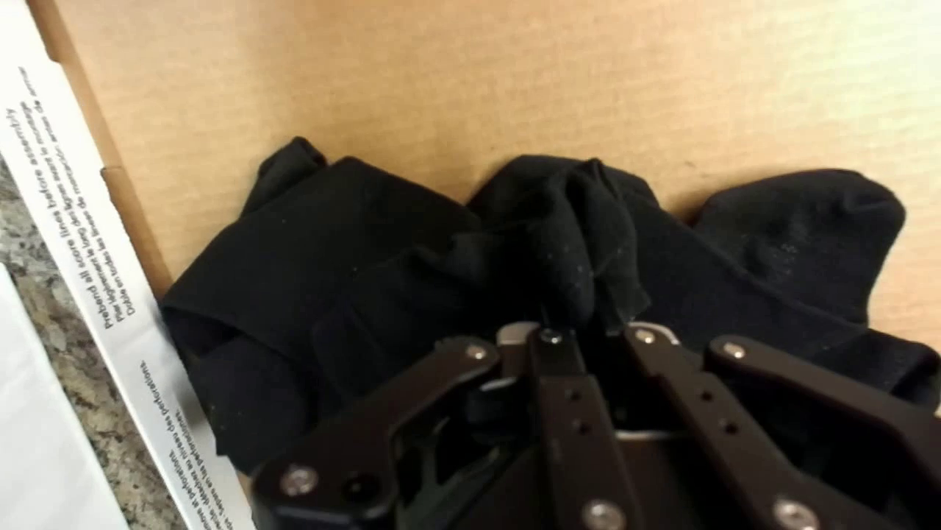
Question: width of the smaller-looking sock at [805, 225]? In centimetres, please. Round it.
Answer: 7

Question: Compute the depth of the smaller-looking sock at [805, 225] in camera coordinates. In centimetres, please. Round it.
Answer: 20

